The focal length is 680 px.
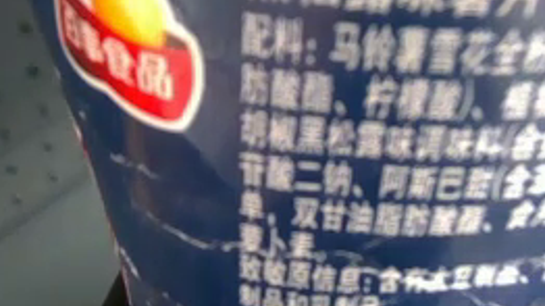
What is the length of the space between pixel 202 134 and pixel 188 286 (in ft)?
0.046

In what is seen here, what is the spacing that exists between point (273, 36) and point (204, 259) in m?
0.018

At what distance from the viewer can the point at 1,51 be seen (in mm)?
314

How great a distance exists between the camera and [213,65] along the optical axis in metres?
0.038

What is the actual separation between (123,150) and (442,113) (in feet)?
0.069

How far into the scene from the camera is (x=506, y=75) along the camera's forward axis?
0.037 metres

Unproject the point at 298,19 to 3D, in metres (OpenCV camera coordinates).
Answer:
(0.001, -0.007, 0.036)

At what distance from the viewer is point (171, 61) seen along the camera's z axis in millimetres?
39

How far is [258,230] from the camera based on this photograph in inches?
1.75

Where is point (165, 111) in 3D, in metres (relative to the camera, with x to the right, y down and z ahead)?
(-0.006, -0.002, 0.042)

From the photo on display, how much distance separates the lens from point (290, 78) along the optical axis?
3.7 centimetres

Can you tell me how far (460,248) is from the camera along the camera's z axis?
4.4 centimetres

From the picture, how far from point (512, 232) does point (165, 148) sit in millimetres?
23

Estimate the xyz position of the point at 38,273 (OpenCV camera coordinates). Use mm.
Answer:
(-124, 64, 359)

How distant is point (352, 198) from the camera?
4.2 centimetres

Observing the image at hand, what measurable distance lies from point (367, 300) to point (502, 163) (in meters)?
0.013

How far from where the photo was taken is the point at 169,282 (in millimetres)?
51
